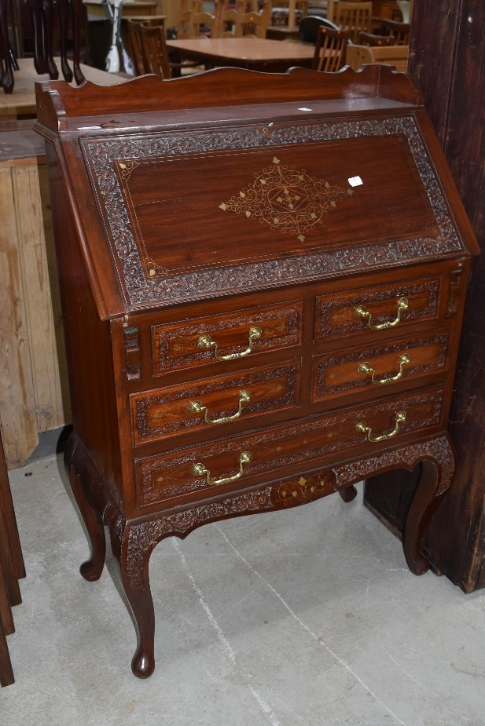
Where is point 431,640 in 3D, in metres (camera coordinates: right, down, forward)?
(0.51, 0.75, 2.00)

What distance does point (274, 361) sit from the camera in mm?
1679

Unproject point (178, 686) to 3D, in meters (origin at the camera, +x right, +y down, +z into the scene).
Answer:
(-0.16, 0.81, 1.86)

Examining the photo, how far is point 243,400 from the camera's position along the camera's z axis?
65.6 inches

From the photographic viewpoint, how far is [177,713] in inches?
70.4

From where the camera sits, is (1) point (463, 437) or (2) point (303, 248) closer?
(2) point (303, 248)

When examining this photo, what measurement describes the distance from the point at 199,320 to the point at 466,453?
96cm

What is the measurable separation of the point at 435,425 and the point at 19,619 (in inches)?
50.0

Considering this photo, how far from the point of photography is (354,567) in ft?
7.42

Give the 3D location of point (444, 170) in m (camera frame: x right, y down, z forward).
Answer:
(0.51, -0.48, 1.85)

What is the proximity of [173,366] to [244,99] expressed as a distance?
0.78 meters

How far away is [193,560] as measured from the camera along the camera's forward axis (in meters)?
2.30

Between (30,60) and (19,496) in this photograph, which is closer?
(19,496)

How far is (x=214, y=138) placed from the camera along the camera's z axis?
1.64 metres

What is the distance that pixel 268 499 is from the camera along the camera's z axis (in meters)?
1.82

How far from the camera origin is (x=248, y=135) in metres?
1.68

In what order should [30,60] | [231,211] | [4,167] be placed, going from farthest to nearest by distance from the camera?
[30,60], [4,167], [231,211]

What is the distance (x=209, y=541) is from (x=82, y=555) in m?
0.40

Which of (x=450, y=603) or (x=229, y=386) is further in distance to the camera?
(x=450, y=603)

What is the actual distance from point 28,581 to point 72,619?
224 mm

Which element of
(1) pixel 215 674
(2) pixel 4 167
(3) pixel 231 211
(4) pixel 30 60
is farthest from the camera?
(4) pixel 30 60

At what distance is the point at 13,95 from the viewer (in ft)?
12.7

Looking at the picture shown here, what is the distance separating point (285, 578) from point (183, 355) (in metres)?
0.97
